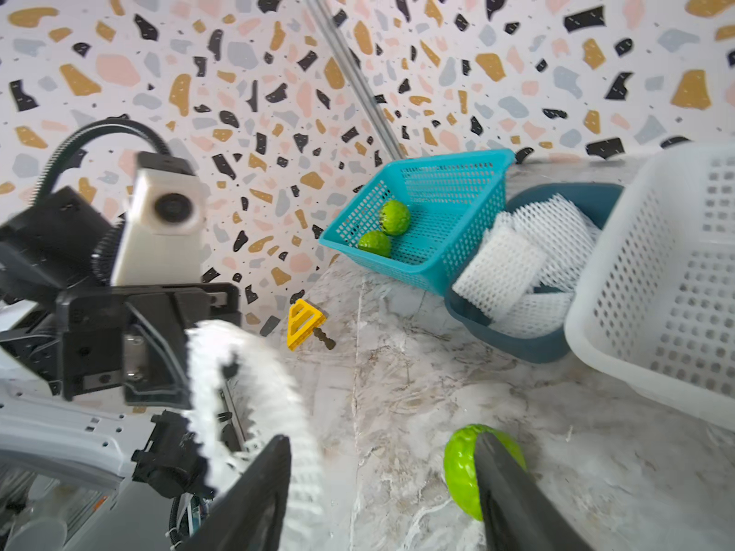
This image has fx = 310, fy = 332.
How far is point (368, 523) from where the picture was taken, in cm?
35.4 centimetres
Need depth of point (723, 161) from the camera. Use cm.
28.2 centimetres
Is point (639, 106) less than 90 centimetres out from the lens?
yes
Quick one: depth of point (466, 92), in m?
0.623 metres
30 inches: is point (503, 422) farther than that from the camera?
no
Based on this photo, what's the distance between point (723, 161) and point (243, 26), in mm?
832 millimetres
